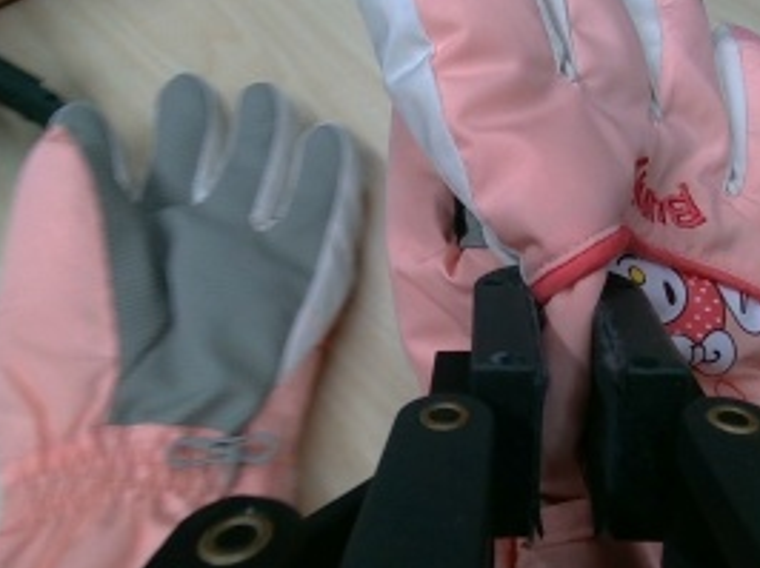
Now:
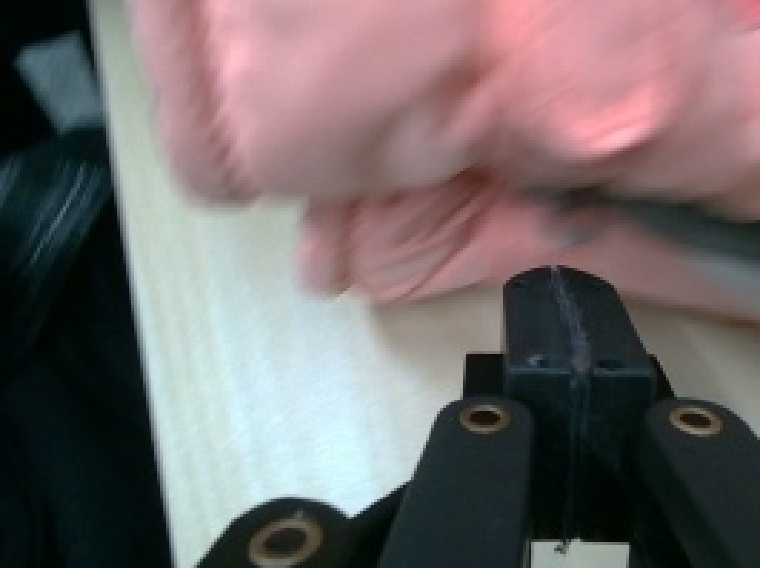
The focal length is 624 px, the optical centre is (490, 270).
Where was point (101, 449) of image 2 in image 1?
out of view
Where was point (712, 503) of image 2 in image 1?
on the gripper
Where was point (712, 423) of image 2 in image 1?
on the gripper
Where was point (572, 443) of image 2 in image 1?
on the gripper
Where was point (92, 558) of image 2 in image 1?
out of view
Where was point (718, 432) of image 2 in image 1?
on the gripper
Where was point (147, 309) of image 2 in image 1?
out of view
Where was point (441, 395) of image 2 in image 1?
out of view
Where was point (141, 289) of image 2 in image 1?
out of view
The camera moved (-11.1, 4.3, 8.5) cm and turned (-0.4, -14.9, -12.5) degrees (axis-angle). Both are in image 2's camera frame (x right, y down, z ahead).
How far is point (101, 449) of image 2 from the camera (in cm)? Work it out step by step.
In image 1: out of view, so can't triangulate
Depth by eye ≈ 23.6 cm
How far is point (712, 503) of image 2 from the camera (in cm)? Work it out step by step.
In image 1: it moves with the camera, so can't triangulate
Depth by eye ≈ 5.5 cm
